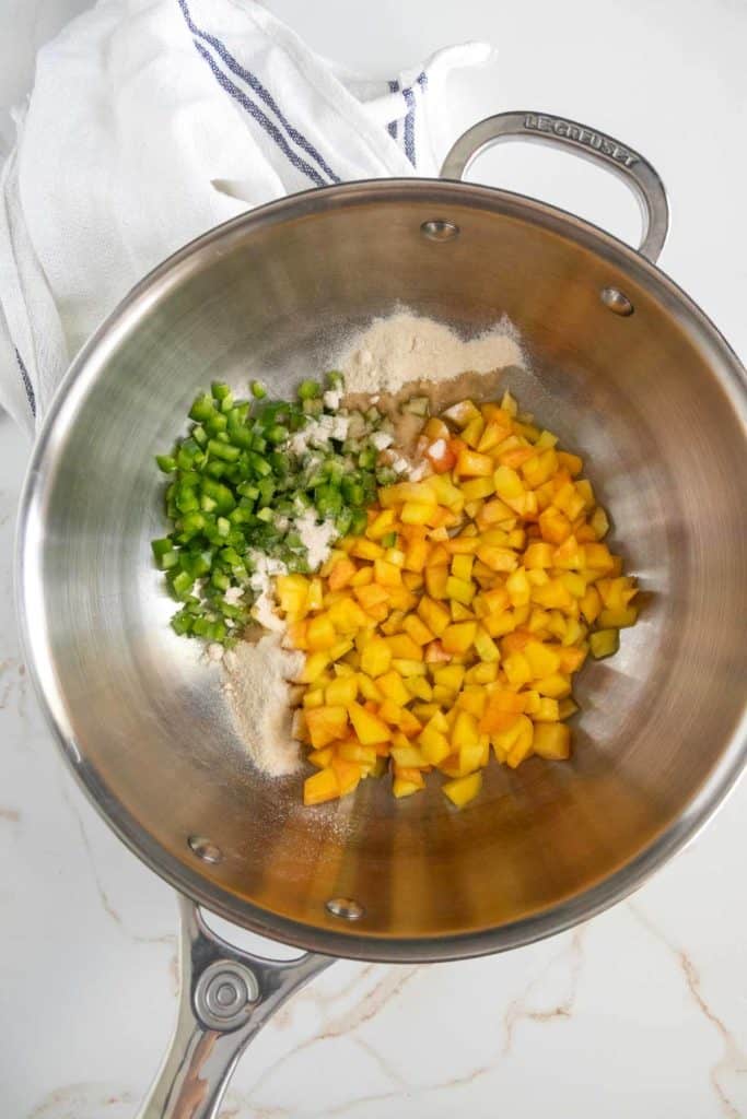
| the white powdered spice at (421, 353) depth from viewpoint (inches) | 22.1 |
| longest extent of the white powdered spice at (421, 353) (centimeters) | 7.0 |
